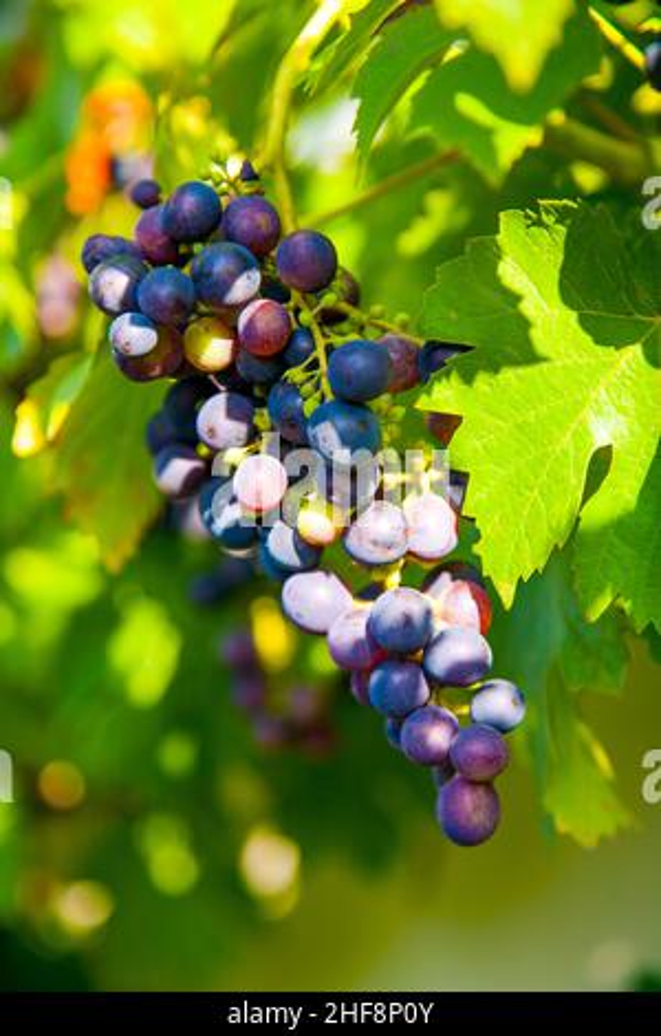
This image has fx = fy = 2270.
Could you estimate how far the spot at pixel (190,139) is from the camera?
A) 399 millimetres B) 269 millimetres C) 594 millimetres D) 181 millimetres
=> C) 594 millimetres
Could you estimate how far the grape stem at (384,188) is from the camera?
A) 564 millimetres B) 1132 millimetres
=> A) 564 millimetres
Could you estimate how far the green grape leaf at (554,699) is from the camera?
A) 535 millimetres B) 317 millimetres C) 904 millimetres
=> A) 535 millimetres
Could you estimate how far the purple grape at (468,812) is from the camera?
A) 223 millimetres B) 469 millimetres
=> B) 469 millimetres
Could you estimate how far the grape cluster at (313,461) is from the camera?
A) 110 millimetres B) 231 millimetres C) 486 millimetres D) 52 millimetres
=> C) 486 millimetres
